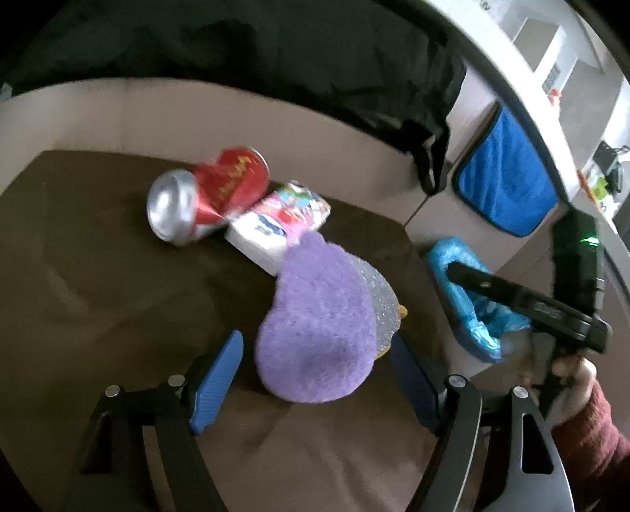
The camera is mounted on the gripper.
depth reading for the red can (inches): 7
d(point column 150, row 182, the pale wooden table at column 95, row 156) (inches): Not in frame.
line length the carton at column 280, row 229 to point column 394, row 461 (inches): 9
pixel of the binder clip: Not visible.
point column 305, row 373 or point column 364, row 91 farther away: point column 364, row 91
